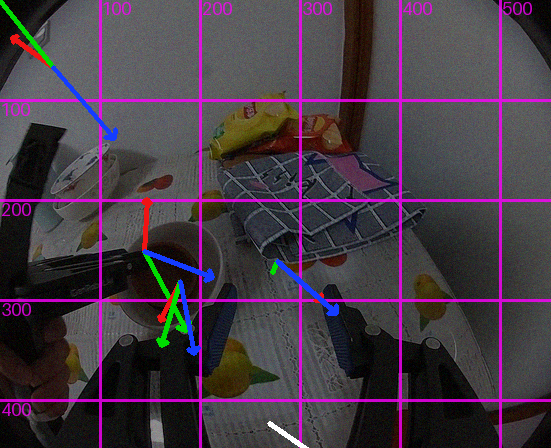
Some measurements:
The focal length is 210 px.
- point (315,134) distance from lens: 357mm.
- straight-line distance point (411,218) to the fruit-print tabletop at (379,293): 123mm.
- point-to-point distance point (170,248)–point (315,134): 310mm.
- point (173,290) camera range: 193mm.
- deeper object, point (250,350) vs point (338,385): Point (250,350).
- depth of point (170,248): 205mm.
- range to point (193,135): 450mm.
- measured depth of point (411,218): 260mm.
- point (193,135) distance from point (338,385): 554mm.
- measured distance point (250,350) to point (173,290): 99mm.
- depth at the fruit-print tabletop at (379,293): 221mm.
